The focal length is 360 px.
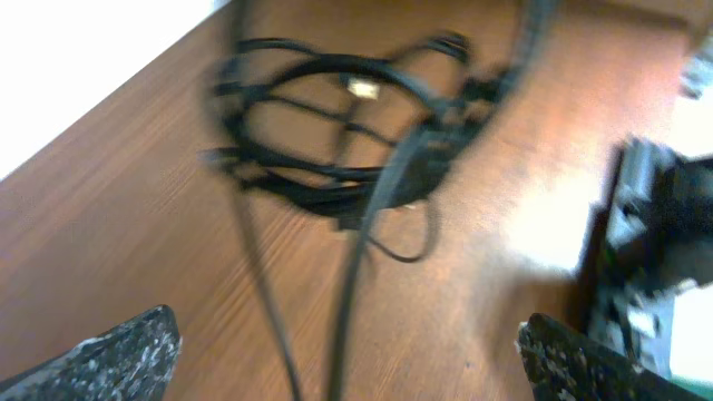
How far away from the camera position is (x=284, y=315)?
1.281ft

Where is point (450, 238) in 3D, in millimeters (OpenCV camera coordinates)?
(111, 45, 431)

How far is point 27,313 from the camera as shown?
0.40 m

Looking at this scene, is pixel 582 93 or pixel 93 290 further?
pixel 582 93

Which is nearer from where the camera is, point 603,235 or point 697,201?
point 697,201

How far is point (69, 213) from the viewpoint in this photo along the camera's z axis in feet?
1.55

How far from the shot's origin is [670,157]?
46.2cm

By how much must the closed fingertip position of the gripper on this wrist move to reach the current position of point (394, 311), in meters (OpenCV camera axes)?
(0.041, 0.084, 0.293)

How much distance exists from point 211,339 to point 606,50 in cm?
73.3

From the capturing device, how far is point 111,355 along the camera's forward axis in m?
0.07

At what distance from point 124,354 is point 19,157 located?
0.63 metres

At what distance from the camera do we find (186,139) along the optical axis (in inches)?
20.94

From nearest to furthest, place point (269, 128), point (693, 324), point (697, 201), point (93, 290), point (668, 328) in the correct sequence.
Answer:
point (697, 201), point (668, 328), point (693, 324), point (93, 290), point (269, 128)

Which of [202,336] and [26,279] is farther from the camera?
[26,279]

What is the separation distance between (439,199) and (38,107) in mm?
578

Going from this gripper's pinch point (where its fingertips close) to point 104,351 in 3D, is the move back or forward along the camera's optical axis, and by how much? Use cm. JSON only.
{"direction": "back", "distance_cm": 2.8}

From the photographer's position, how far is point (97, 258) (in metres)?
0.43

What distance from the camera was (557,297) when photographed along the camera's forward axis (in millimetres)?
389

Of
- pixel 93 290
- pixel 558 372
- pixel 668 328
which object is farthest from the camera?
pixel 93 290

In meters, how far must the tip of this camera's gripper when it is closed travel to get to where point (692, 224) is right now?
0.31

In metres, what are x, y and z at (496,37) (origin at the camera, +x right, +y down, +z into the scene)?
(0.244, -0.288, 0.630)

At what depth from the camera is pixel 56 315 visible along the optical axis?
400mm

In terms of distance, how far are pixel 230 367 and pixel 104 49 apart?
0.52m

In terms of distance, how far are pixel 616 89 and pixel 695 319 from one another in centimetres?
35.2

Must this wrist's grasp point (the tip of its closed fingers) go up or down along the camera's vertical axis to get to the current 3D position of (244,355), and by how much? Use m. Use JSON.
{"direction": "down", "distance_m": 0.125}

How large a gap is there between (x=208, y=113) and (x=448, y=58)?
1.311 ft

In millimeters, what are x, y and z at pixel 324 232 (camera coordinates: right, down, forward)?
(-40, 38, 442)
